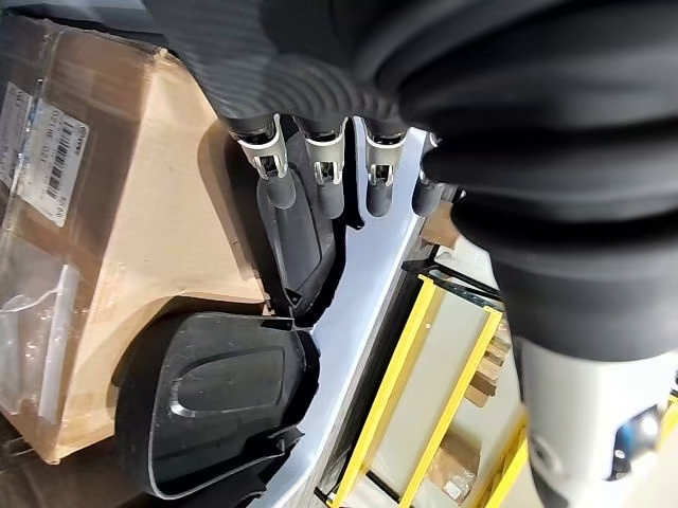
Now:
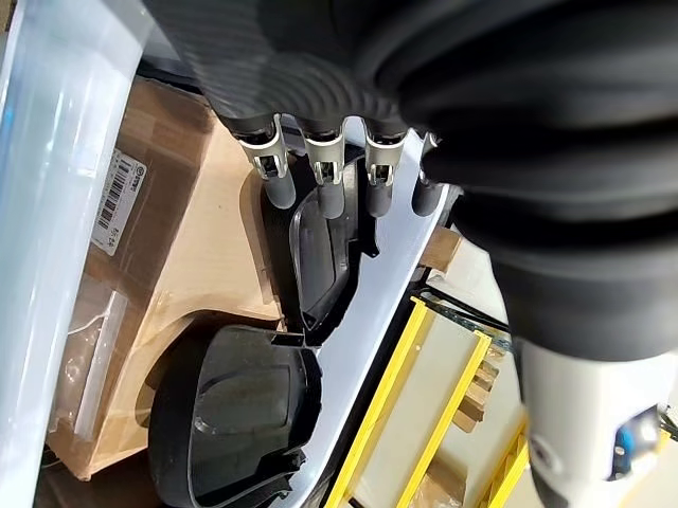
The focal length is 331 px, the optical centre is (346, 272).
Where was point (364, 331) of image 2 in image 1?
[359, 307]
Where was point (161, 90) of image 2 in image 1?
[99, 40]
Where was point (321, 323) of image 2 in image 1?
[312, 304]
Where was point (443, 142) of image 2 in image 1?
on the gripper
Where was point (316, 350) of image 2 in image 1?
[309, 331]
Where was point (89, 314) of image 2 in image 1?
[42, 290]
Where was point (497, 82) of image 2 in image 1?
on the gripper
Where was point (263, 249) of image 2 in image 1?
[233, 218]
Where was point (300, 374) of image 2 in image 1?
[297, 353]
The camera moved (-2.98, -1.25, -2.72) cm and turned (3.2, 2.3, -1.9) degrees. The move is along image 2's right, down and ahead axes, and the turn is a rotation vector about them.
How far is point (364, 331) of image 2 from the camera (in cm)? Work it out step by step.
In image 1: (359, 307)
Lens distortion: small
Corrected for the turn = (359, 307) rotated by (-3.2, -2.3, 1.9) degrees = (344, 326)
Parallax in x = 344 − 364 = -20 px
Pixels from centre = 344 − 346 = -2 px
Depth = (focal length × move right − pixels from centre × move ahead) ÷ parallax = (331 × (-2.98) − (-2) × (-2.72)) ÷ (-20) = (-986.38 − 5.44) ÷ (-20) = -991.82 ÷ (-20) = 49.6 cm
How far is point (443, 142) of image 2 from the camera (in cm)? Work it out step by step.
In image 1: it moves with the camera, so can't triangulate
Depth ≈ 6.4 cm
